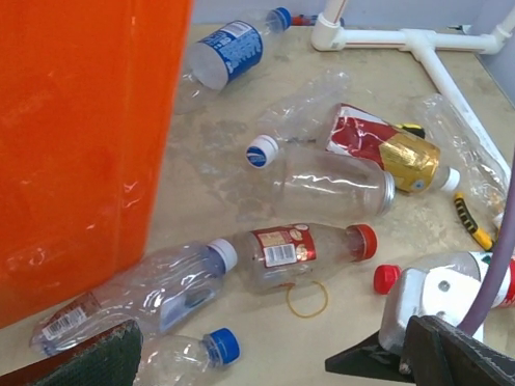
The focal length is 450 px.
### Imagine looking back at the camera from the far side of the scene. Would the blue-capped bottle at pixel (184, 361) be on your left or right compared to the cap at pixel (264, 148)?
a) right b) left
a

### Using column numbers that increase to the right, is the column of the blue-capped bottle at pixel (184, 361) the smaller number compared with the cap at pixel (264, 148)?
a) yes b) no
a

